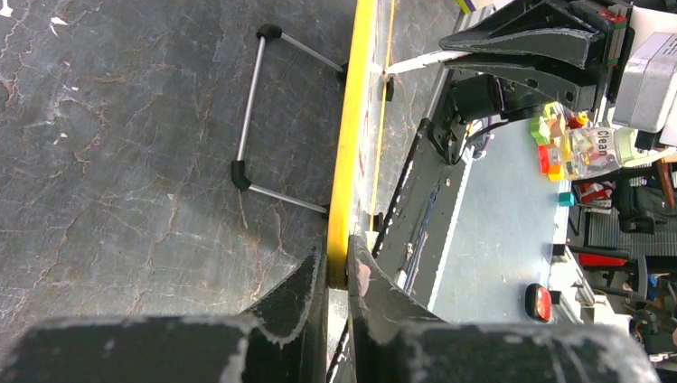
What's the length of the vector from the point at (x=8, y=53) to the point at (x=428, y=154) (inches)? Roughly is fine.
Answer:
17in.
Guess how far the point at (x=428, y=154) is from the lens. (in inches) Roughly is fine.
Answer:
21in.
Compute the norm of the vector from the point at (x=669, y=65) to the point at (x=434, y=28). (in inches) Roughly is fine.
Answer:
17in.
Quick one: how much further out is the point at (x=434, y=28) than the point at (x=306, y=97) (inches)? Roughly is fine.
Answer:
8in.
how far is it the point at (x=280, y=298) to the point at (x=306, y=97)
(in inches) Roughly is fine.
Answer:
13in.
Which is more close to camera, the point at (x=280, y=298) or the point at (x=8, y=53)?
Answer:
The point at (x=280, y=298).
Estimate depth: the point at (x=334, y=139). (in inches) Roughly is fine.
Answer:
16in.
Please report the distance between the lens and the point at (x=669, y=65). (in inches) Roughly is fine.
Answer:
7in.
